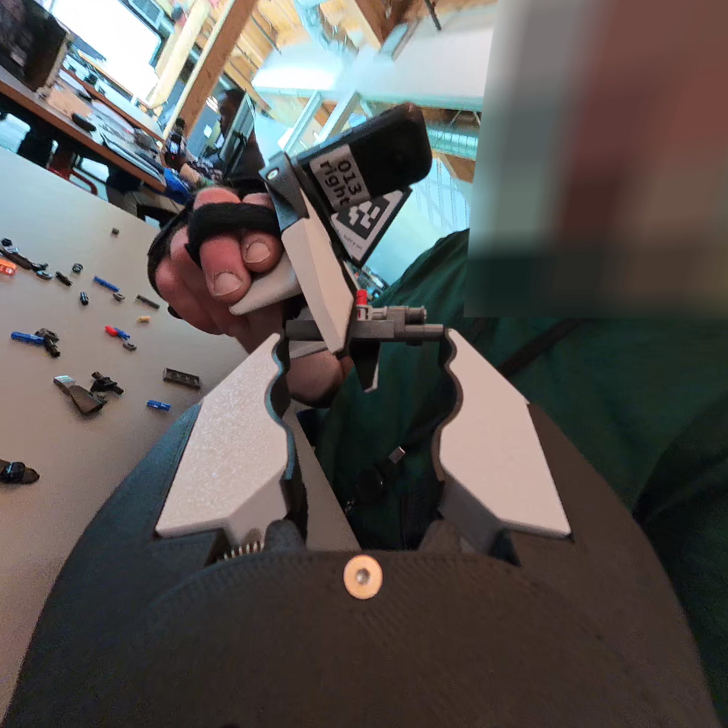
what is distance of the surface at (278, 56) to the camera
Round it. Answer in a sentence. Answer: Measured from the camera, the surface at (278, 56) is 491 cm away.
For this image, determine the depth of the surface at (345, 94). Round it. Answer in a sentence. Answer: The surface at (345, 94) has a depth from the camera of 374 cm.
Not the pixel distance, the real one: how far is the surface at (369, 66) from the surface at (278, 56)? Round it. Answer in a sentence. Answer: The surface at (278, 56) lies at a distance from the surface at (369, 66) of about 251 cm.
